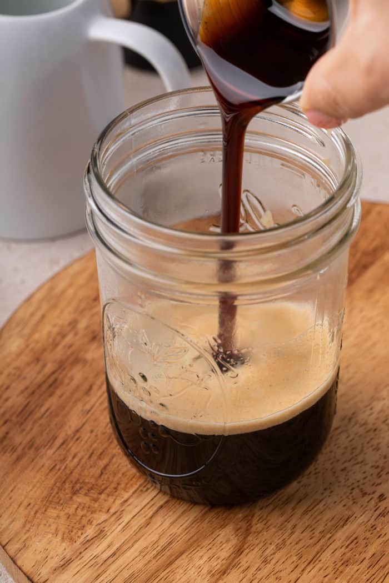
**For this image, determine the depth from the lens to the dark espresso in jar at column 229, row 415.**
approximately 42.8 cm

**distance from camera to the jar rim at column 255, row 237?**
approximately 38.8 cm

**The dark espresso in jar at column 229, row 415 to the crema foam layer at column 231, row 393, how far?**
approximately 0.7 cm

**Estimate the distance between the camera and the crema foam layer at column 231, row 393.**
approximately 42.9 cm

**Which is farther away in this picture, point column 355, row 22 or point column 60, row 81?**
point column 60, row 81

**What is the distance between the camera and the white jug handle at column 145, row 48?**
approximately 56.6 cm

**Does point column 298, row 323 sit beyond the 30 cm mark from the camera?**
yes

